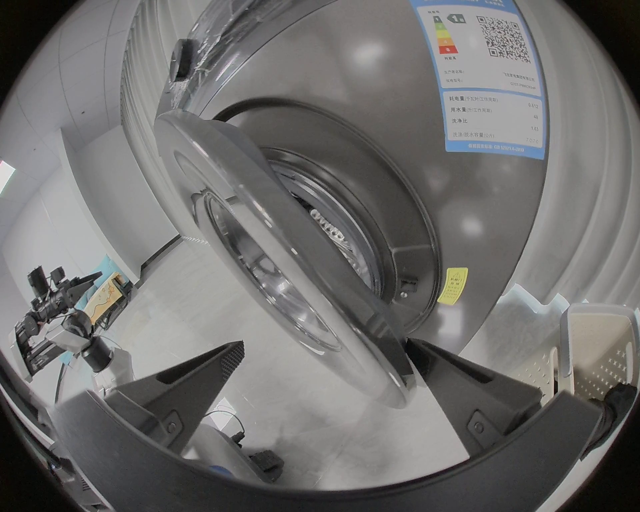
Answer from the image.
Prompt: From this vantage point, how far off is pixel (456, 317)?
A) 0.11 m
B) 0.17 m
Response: B

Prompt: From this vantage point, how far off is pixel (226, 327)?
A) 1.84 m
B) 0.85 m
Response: B

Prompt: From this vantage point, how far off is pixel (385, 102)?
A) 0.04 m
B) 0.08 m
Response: B

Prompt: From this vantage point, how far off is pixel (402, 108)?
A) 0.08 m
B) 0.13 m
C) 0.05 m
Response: A

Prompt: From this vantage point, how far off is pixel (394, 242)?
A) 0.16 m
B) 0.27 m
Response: A

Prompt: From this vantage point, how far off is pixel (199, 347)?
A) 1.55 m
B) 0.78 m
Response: B

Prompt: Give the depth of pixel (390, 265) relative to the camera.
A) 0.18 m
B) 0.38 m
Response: A

